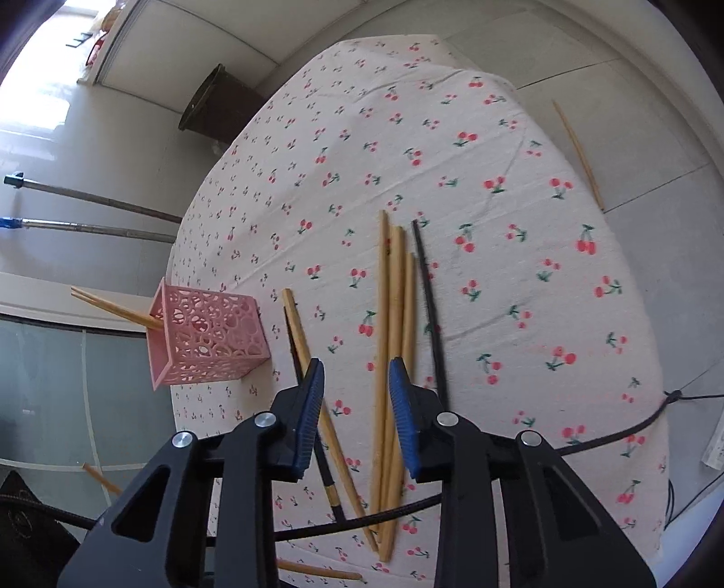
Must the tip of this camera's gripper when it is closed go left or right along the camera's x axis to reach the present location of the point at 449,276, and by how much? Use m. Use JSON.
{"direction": "right", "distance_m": 0.054}

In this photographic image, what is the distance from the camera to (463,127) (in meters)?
0.163

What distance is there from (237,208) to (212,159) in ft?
2.654

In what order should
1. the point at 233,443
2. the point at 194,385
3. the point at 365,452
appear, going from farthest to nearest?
the point at 194,385
the point at 365,452
the point at 233,443

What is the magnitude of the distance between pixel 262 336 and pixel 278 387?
5.1 centimetres

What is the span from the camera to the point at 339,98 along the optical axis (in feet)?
0.760

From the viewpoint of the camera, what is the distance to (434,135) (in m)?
0.176

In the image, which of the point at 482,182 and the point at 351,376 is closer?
the point at 482,182

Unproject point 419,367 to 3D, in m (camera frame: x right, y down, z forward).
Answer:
(0.039, 0.042, 0.166)

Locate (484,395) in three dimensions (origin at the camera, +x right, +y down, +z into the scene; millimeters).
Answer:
(72, 55, 140)

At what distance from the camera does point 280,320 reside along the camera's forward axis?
24.7 cm

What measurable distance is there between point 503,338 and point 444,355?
0.122 ft

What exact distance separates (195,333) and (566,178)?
286mm

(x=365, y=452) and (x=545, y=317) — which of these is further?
(x=365, y=452)

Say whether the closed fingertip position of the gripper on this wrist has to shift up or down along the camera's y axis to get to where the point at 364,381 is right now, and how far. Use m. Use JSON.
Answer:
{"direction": "down", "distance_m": 0.021}

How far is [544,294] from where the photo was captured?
0.417 feet

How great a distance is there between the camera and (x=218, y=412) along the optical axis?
0.304 metres

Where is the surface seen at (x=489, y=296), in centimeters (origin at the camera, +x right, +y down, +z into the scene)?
(7.5, -0.2, 14.6)

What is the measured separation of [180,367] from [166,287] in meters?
0.067

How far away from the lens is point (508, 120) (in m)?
0.144

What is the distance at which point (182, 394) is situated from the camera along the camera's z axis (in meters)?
0.386

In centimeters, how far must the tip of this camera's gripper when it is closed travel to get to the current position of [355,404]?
7.2

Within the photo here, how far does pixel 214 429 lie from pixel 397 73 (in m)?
0.462

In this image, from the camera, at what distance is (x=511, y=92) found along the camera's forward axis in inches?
6.06

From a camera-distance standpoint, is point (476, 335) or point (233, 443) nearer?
point (233, 443)

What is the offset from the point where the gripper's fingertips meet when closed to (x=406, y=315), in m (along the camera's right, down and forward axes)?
(0.029, -0.026, 0.042)

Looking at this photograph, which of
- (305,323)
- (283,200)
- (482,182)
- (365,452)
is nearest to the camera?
(482,182)
